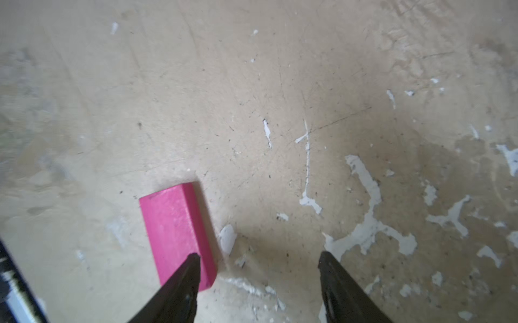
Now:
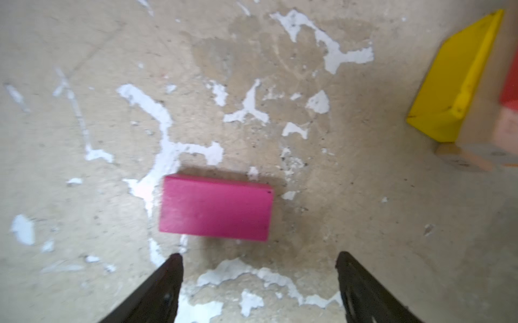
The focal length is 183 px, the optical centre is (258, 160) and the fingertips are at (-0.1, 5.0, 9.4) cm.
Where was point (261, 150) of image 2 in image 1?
[451, 259]
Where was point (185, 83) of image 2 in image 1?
[403, 173]
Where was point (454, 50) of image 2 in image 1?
out of view
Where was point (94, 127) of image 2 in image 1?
[315, 179]
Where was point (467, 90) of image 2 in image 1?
out of view
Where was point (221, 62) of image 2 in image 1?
[440, 168]
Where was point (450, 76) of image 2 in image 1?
out of view
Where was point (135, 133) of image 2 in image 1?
[346, 198]
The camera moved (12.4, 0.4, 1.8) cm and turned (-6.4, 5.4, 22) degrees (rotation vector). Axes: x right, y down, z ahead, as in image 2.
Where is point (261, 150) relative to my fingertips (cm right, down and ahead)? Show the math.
In image 1: (451, 259)
Lens distortion: small
Without the rotation = (451, 259) rotated by (6.4, -5.4, -22) degrees = (429, 161)
Shift in x = 429 − 261 = 168 px
Pixels from centre = 429 − 258 = 171 px
Depth = (focal length × move right − pixels from centre × move ahead) ÷ shift = (183 × 12.4 − 171 × 1.8) ÷ 168 = (2269.2 − 307.8) ÷ 168 = 1961.4 ÷ 168 = 11.7 cm
Right of the camera = (x − centre x) × depth ÷ focal length = (261 − 258) × 11.7 ÷ 183 = 0.2 cm
Down from the camera = (y − centre y) × depth ÷ focal length = (150 − 160) × 11.7 ÷ 183 = -0.6 cm
Offset = (right, down, depth) − fingertips = (0.2, -0.6, 11.7) − (-0.1, 5.0, 9.4) = (0.3, -5.6, 2.3) cm
If I closed now, would that point be between the fingertips? no
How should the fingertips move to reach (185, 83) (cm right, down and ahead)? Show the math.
In image 1: (403, 173)
Lens distortion: small
Without the rotation = (403, 173) rotated by (6.4, -5.4, -22) degrees = (370, 104)
Shift in x = 370 − 185 = 185 px
Pixels from centre = 370 − 258 = 112 px
Depth = (focal length × move right − pixels from centre × move ahead) ÷ shift = (183 × 12.4 − 112 × 1.8) ÷ 185 = (2269.2 − 201.6) ÷ 185 = 2067.6 ÷ 185 = 11.2 cm
Right of the camera ≈ -4.5 cm
Down from the camera ≈ -4.5 cm
Offset = (right, down, depth) − fingertips = (-4.5, -4.5, 11.2) − (-0.1, 5.0, 9.4) = (-4.4, -9.5, 1.8) cm
If I closed now, would that point be between the fingertips? no
